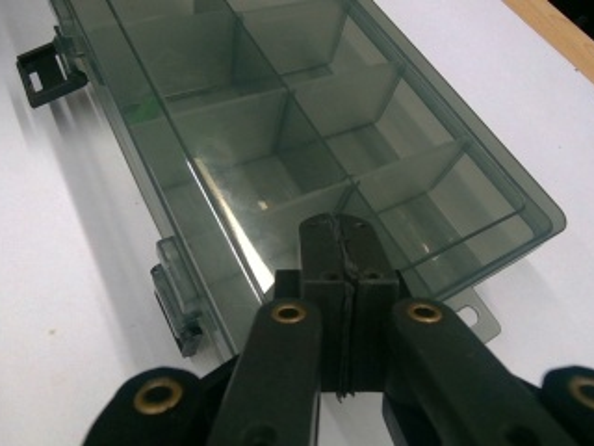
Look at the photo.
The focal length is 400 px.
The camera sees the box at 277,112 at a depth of 0.17 metres.
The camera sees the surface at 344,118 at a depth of 0.20 metres.
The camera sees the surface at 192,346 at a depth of 0.13 metres.
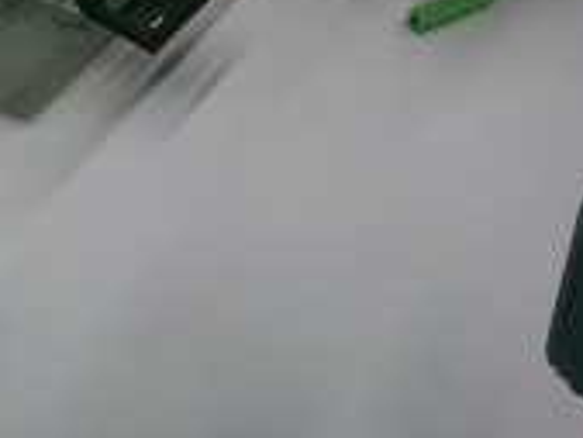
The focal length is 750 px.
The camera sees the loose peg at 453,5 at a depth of 0.22 metres.
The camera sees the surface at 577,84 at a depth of 0.20 metres.
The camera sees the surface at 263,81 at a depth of 0.21 metres.
